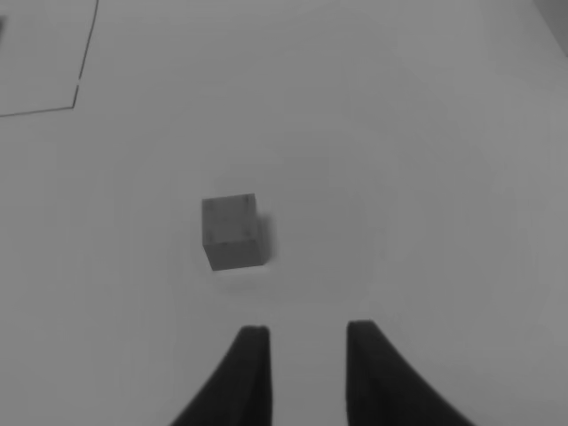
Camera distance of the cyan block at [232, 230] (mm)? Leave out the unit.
303
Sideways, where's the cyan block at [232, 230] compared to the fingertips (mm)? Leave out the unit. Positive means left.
37
